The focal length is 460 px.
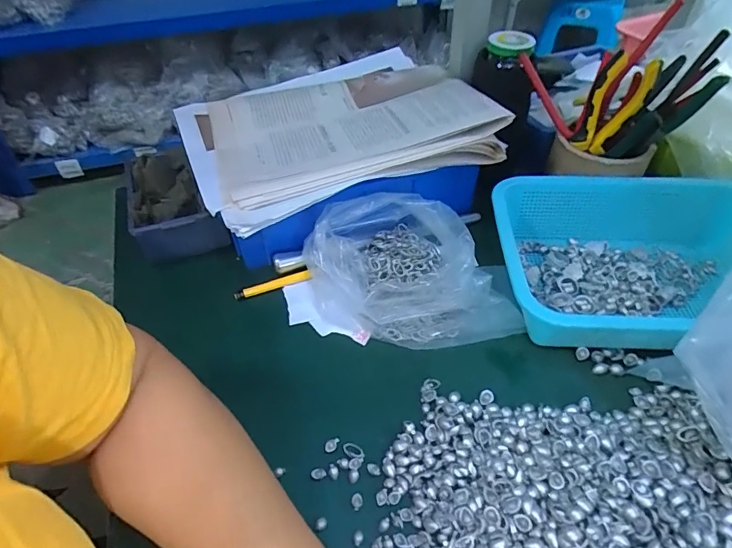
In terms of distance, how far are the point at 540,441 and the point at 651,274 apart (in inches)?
9.03

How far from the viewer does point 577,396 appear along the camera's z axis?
1.235 ft

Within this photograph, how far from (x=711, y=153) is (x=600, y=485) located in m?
0.372

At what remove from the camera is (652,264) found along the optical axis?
0.470 meters

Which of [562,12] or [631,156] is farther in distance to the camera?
[562,12]

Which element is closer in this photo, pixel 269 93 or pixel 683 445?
pixel 683 445

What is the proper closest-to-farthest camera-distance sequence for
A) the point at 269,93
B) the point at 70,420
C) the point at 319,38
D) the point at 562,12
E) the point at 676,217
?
1. the point at 70,420
2. the point at 676,217
3. the point at 269,93
4. the point at 562,12
5. the point at 319,38

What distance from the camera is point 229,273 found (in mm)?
507

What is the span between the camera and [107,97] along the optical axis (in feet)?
7.547

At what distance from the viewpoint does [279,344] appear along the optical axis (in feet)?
1.441

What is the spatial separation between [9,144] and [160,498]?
2.572 m

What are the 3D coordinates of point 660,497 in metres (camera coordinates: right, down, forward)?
(0.191, 0.145, 0.298)

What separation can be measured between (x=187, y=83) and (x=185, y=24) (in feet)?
1.047

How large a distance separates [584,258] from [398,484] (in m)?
0.296

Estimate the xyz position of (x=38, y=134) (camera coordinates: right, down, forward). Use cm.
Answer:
(-156.9, -66.7, 220.0)

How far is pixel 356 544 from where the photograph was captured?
12.06 inches

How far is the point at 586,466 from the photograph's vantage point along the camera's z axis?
319 mm

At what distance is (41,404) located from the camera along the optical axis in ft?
0.700

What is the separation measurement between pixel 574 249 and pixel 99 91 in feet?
8.299

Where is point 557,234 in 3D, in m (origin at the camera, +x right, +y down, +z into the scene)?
(0.203, -0.042, 0.488)

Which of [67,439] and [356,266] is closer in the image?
[67,439]

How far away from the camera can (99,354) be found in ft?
0.795

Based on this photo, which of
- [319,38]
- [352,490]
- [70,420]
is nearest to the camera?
[70,420]
